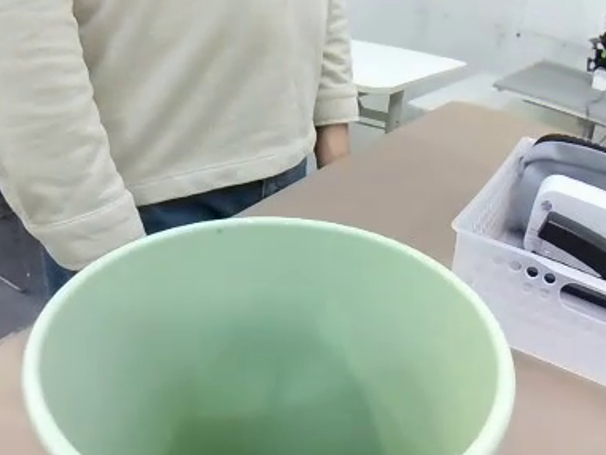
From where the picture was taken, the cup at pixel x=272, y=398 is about 14.0 centimetres away.
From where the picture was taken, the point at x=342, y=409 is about 13.7 centimetres away.
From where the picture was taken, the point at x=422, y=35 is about 322.1 centimetres away.
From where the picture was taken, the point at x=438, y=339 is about 11.3 centimetres away.
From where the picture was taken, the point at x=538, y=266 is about 33.9 centimetres away.
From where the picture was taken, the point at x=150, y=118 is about 48.7 centimetres away.
